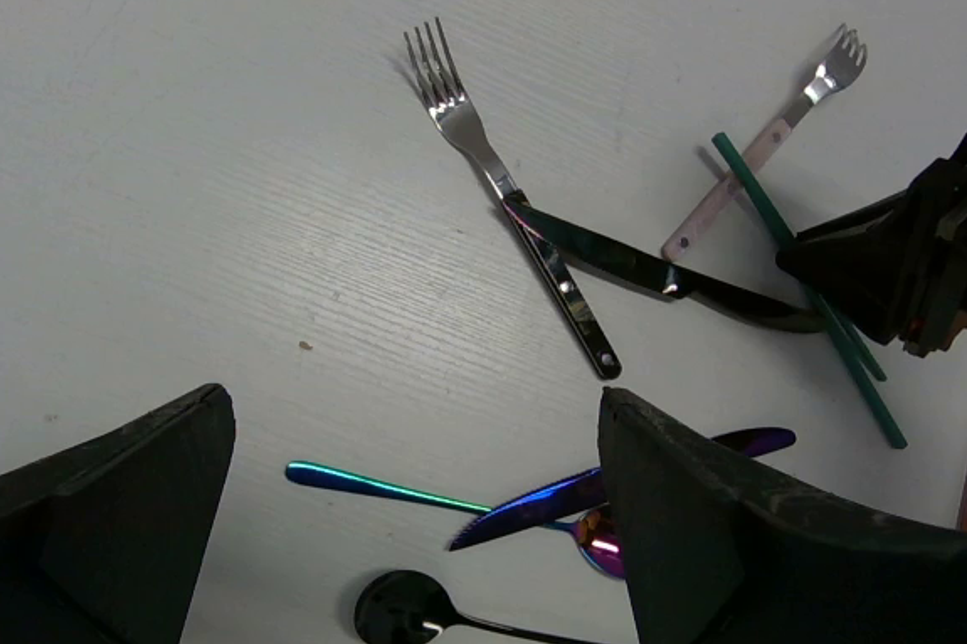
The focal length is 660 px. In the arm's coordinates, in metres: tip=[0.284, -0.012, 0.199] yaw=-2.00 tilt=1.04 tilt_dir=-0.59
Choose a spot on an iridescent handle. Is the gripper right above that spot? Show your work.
Iridescent handle: pixel (380, 490)
Spot straight below the gripper: (327, 410)
Offset right in the picture ~ 0.028 m
Offset up in the picture ~ -0.040 m
Picture right, in the arm's axes = (cos(yaw), sin(yaw)) = (cos(-2.00), sin(-2.00)) = (-0.416, -0.909)
Picture up, in the arm's axes = (-sin(yaw), cos(yaw)) = (0.909, -0.416)
Move = offset right * picture right + offset up * picture up = 0.028 * (-0.416, -0.909) + (-0.040) * (0.909, -0.416) = (-0.048, -0.009) m
New position = tip + move = (0.284, -0.012) + (-0.048, -0.009) = (0.236, -0.021) m
Length of the move = sqrt((-0.048)**2 + (-0.009)**2) = 0.049 m
Lined up (within 0.02 m)? 0.049 >= 0.02, so no
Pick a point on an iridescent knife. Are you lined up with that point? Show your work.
Iridescent knife: pixel (584, 498)
Spot straight below the gripper: (327, 410)
Offset right in the picture ~ 0.138 m
Offset up in the picture ~ -0.046 m
Picture right, in the arm's axes = (cos(yaw), sin(yaw)) = (cos(-2.00), sin(-2.00)) = (-0.416, -0.909)
Picture up, in the arm's axes = (-sin(yaw), cos(yaw)) = (0.909, -0.416)
Move = offset right * picture right + offset up * picture up = 0.138 * (-0.416, -0.909) + (-0.046) * (0.909, -0.416) = (-0.099, -0.106) m
New position = tip + move = (0.284, -0.012) + (-0.099, -0.106) = (0.185, -0.118) m
Length of the move = sqrt((-0.099)**2 + (-0.106)**2) = 0.145 m
Lined up (within 0.02 m)? 0.145 >= 0.02, so no
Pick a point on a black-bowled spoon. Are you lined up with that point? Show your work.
Black-bowled spoon: pixel (399, 611)
Spot straight below the gripper: (327, 410)
Offset right in the picture ~ 0.036 m
Offset up in the picture ~ -0.096 m
Picture right, in the arm's axes = (cos(yaw), sin(yaw)) = (cos(-2.00), sin(-2.00)) = (-0.416, -0.909)
Picture up, in the arm's axes = (-sin(yaw), cos(yaw)) = (0.909, -0.416)
Move = offset right * picture right + offset up * picture up = 0.036 * (-0.416, -0.909) + (-0.096) * (0.909, -0.416) = (-0.102, 0.007) m
New position = tip + move = (0.284, -0.012) + (-0.102, 0.007) = (0.182, -0.005) m
Length of the move = sqrt((-0.102)**2 + 0.007**2) = 0.102 m
Lined up (within 0.02 m)? 0.102 >= 0.02, so no
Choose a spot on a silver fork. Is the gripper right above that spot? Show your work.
Silver fork: pixel (491, 170)
Spot straight below the gripper: (327, 410)
Offset right in the picture ~ 0.084 m
Offset up in the picture ~ 0.130 m
Picture right, in the arm's axes = (cos(yaw), sin(yaw)) = (cos(-2.00), sin(-2.00)) = (-0.416, -0.909)
Picture up, in the arm's axes = (-sin(yaw), cos(yaw)) = (0.909, -0.416)
Move = offset right * picture right + offset up * picture up = 0.084 * (-0.416, -0.909) + 0.130 * (0.909, -0.416) = (0.083, -0.130) m
New position = tip + move = (0.284, -0.012) + (0.083, -0.130) = (0.367, -0.142) m
Length of the move = sqrt(0.083**2 + (-0.130)**2) = 0.154 m
Lined up (within 0.02 m)? 0.154 >= 0.02, so no
